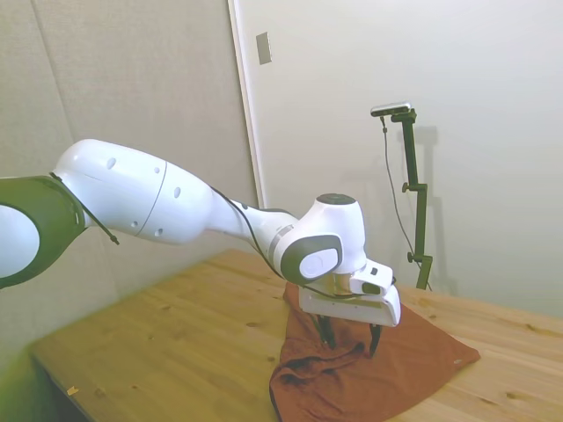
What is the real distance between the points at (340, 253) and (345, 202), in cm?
8.4
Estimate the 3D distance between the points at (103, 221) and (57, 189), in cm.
7.0
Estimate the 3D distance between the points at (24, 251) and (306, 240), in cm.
35.8
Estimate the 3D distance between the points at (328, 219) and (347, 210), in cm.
3.6
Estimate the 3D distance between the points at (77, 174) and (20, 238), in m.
0.098
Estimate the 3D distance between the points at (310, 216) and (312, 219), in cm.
0.8
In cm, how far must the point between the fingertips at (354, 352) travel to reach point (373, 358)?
4.5
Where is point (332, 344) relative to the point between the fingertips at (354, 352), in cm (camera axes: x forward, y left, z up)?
0.4, 4.3, 1.5
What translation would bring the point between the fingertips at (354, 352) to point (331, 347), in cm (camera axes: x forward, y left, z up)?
0.8, 4.6, 0.6
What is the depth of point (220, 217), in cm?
58.8
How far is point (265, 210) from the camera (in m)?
0.662
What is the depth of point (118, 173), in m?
0.409
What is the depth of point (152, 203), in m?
0.426
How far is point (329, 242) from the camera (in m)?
0.559
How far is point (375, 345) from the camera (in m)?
0.684
